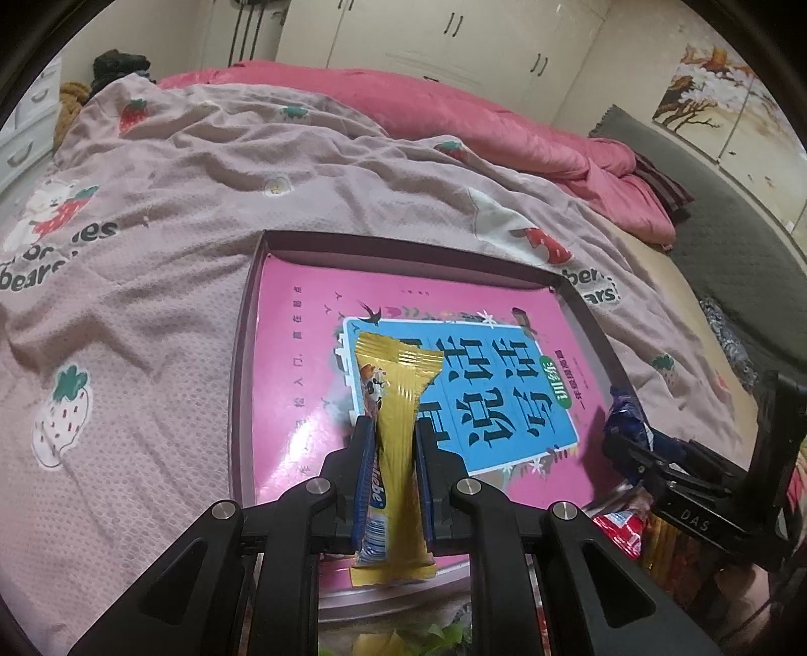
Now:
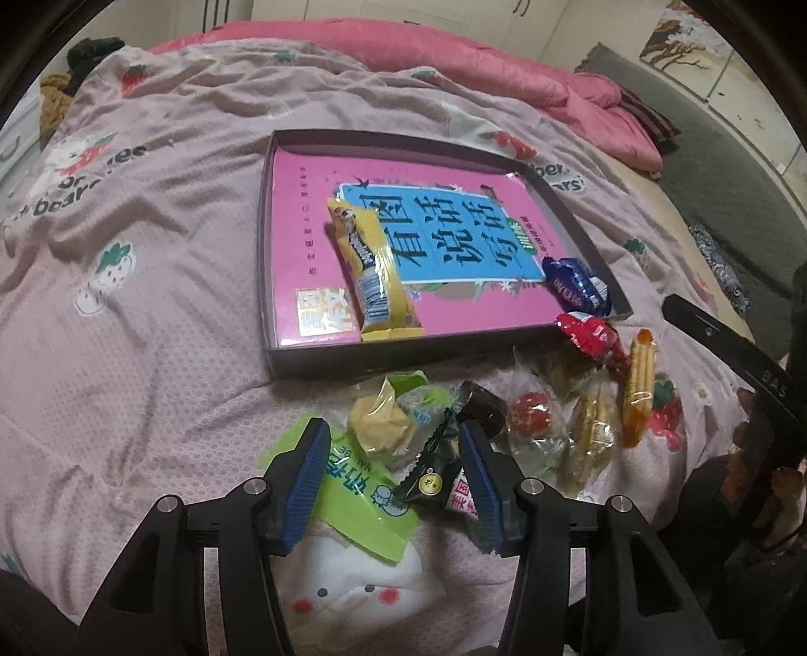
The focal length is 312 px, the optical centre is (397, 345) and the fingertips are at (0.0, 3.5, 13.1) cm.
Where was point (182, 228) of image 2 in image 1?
[146, 365]
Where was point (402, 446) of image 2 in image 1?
out of view
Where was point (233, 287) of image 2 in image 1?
[203, 485]
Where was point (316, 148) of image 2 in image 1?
[317, 256]
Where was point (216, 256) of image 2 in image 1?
[181, 431]
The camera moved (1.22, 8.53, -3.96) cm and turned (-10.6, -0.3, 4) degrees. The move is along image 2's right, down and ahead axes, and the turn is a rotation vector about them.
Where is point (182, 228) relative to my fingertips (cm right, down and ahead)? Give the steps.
Match in image 1: (146, 365)
Lens distortion: too large to triangulate
Depth ≈ 18.3 cm
Right of the camera ≈ -16.2 cm
Down from the camera ≈ -8.9 cm
From the fingertips = (right, down, depth) - fingertips = (-16.2, -8.9, 18.3) - (0.0, 3.5, 13.1) = (-16.2, -12.4, 5.2) cm
Between the fingers? no
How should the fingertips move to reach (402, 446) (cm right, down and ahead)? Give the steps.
Match in image 1: out of view, so can't triangulate
Depth ≈ 14.2 cm
Right of the camera = (x - centre x) · depth / focal length = (402 - 397) · 14.2 / 312 = 0.2 cm
Down from the camera = (y - centre y) · depth / focal length = (446 - 345) · 14.2 / 312 = 4.6 cm
From the fingertips = (right, down, depth) - fingertips = (0.2, 4.6, 14.2) - (0.0, 3.5, 13.1) = (0.2, 1.1, 1.1) cm
Between the fingers? maybe
